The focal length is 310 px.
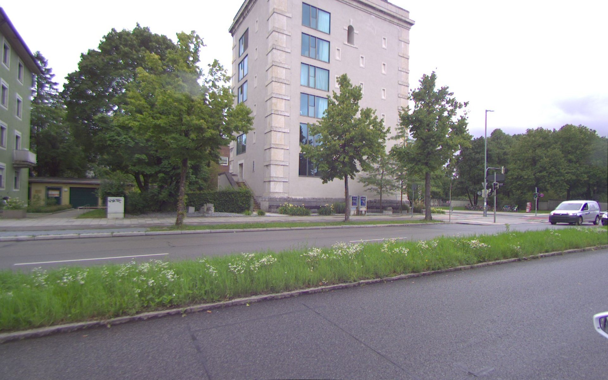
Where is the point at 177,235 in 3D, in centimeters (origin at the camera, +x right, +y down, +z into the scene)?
(-500, 160, 1214)

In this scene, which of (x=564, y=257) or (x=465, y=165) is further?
(x=465, y=165)

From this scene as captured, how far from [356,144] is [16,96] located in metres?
28.5

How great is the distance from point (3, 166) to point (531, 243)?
32.7 metres

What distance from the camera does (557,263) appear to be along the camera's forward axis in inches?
279

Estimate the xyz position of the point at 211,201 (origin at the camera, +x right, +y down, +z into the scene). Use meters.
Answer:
(-7.04, 0.64, 23.20)

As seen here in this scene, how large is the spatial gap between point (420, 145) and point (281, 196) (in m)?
12.7

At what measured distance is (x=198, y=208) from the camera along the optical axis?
23.6 m

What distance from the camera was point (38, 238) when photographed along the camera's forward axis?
10873mm

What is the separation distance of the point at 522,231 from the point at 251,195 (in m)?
24.9

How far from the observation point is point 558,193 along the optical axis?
64.8 m

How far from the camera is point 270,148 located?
28.5 metres

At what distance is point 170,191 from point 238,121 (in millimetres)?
8799

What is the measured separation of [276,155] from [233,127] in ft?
46.2

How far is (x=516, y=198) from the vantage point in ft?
193

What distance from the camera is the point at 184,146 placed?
564 inches

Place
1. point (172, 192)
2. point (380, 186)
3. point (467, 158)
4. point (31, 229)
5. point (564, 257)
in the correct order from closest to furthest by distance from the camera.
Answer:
point (564, 257) < point (31, 229) < point (172, 192) < point (380, 186) < point (467, 158)

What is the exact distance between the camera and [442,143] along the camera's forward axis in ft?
72.9

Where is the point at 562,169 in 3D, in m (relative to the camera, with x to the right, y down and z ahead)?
(42.88, -3.67, 52.08)

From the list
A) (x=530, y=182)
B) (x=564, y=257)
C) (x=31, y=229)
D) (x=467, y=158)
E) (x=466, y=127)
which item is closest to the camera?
(x=564, y=257)

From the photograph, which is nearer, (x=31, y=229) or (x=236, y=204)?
(x=31, y=229)

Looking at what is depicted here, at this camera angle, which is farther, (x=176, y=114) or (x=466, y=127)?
(x=466, y=127)

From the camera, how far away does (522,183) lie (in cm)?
5517
